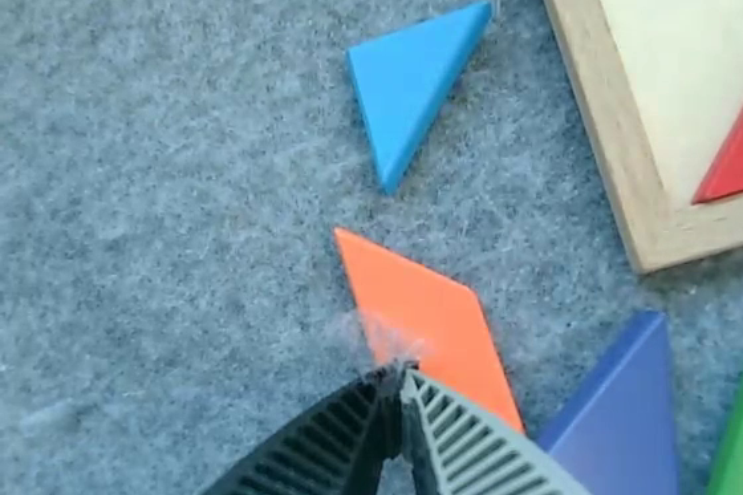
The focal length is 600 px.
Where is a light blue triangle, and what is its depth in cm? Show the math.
Position in the image: (405, 72)
Opposite edges: (351, 48), (443, 100)
Apparent size = √((443 − 351)² + (100 − 48)²) = 106 px
Real size ≈ 2.4 cm
Depth = focal length × real size ÷ apparent size = 600 × 2.4 ÷ 106 = 13.6 cm
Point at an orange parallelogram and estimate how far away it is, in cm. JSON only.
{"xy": [402, 295], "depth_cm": 12.9}
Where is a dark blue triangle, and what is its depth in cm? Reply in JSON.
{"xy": [612, 437], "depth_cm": 11.6}
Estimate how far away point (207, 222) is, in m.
0.147
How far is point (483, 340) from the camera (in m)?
0.125
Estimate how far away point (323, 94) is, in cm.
14.6
